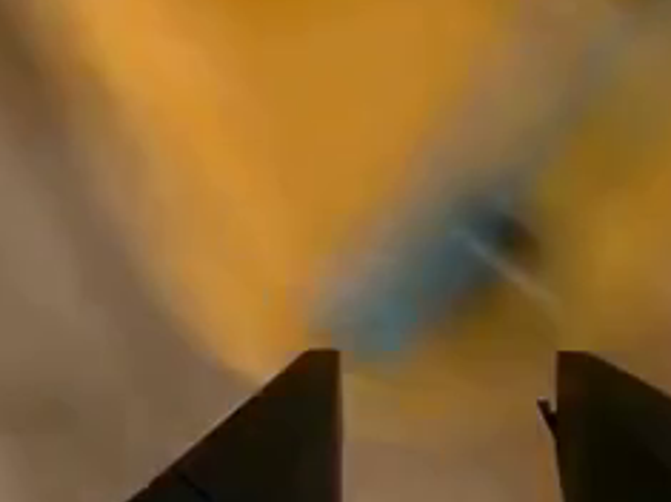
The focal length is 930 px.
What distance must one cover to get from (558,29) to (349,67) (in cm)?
5.7

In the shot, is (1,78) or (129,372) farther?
(1,78)

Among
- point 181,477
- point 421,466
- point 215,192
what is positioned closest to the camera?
point 181,477

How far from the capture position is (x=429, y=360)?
22.9cm

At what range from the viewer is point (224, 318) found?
0.240 m

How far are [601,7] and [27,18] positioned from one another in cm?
16.5

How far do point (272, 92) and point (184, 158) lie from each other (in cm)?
3.0

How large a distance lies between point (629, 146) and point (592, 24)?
0.037 meters

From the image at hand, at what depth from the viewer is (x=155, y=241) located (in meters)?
0.250

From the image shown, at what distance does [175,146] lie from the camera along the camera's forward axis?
0.836 ft

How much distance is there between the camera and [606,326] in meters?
0.227

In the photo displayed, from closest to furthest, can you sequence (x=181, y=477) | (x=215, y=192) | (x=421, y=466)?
1. (x=181, y=477)
2. (x=421, y=466)
3. (x=215, y=192)

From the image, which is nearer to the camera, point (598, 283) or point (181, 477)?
point (181, 477)

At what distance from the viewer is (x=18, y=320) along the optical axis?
0.817ft

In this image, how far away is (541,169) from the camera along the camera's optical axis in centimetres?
23.5

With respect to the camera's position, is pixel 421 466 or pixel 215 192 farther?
pixel 215 192

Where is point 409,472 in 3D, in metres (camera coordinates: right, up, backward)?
(0.018, -0.053, -0.225)

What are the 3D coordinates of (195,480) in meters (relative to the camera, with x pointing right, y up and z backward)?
(-0.011, -0.018, -0.072)

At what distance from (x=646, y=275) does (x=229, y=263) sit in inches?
4.17

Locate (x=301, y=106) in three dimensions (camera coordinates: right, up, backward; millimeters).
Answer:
(-9, 39, -252)

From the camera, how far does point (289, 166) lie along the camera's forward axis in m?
0.248

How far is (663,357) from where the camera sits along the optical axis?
22.3 centimetres

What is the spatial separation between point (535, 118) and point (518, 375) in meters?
0.067
